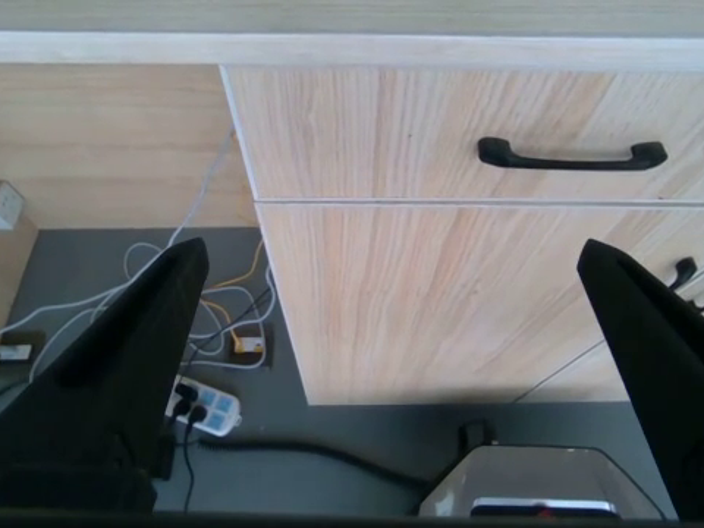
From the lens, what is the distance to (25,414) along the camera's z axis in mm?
74

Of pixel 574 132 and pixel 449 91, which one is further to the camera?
pixel 574 132

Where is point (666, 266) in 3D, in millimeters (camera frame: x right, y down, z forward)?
(309, 2, 470)

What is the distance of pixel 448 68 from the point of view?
0.851 ft

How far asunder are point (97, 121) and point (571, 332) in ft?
2.721

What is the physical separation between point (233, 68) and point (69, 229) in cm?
103.4

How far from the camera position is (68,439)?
73 mm

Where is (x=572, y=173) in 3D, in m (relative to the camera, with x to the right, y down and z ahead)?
(0.156, -0.064, 0.341)

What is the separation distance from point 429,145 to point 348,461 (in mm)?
765

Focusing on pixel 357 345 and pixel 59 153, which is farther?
pixel 59 153

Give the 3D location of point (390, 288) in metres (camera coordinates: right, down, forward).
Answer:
(0.039, 0.024, 0.492)

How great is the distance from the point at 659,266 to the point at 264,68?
1.381 ft

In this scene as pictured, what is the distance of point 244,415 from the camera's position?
3.128ft

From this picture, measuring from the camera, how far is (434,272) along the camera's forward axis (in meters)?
0.463

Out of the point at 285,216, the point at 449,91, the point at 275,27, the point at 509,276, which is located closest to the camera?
the point at 275,27

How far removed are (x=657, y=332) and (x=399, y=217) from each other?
29.2 centimetres

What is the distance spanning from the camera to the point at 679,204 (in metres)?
0.378

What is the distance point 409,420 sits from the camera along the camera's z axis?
959 millimetres

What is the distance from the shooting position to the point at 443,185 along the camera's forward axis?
1.139ft

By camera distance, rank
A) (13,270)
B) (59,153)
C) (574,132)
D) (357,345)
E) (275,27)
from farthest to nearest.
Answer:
(13,270) → (59,153) → (357,345) → (574,132) → (275,27)

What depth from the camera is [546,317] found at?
577 millimetres

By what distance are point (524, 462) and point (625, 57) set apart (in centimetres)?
66.0

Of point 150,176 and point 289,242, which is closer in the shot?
point 289,242
